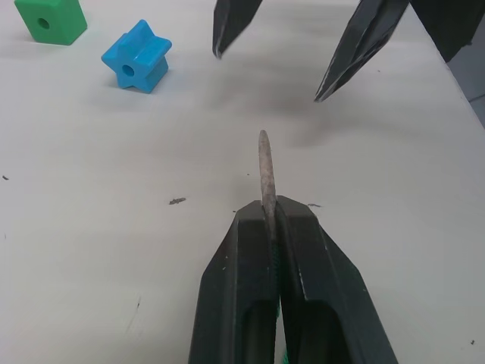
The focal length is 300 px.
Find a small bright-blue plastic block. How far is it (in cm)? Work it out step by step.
Pixel: (137, 60)
Edges: (117, 82), (162, 38)
Span in the image = √((162 - 117)² + (82 - 38)²) = 63 px
True span ≈ 3.8 cm
Depth = focal length · true span / span in the image = 300 · 3.8 / 63 = 18.1 cm
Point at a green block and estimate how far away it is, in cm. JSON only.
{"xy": [56, 22], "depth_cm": 20.6}
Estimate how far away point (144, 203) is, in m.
0.133
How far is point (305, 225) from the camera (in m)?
0.074
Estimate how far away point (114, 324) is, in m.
0.102
